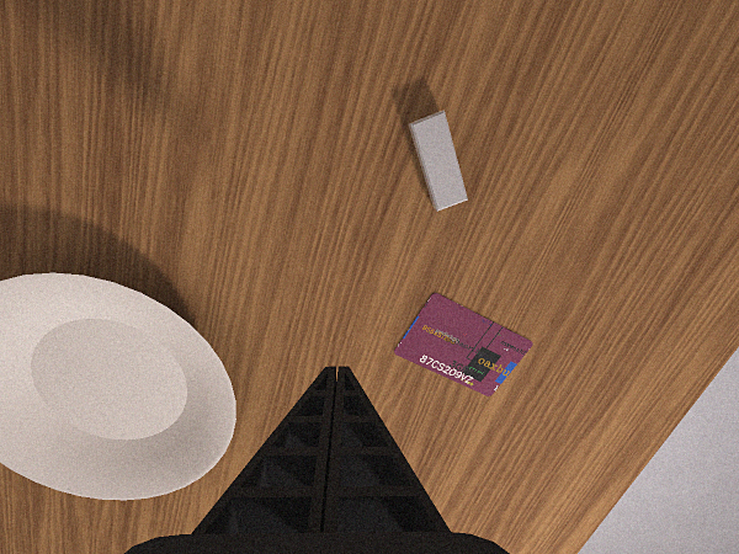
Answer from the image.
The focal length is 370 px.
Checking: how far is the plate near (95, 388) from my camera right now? About 25.8 cm
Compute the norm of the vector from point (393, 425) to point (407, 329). About 8.6 cm
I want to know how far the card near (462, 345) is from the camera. About 26.5 cm
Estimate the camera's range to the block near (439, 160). About 20.6 cm
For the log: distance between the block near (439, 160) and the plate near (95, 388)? About 27.5 cm
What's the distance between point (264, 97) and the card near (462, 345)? About 20.0 cm
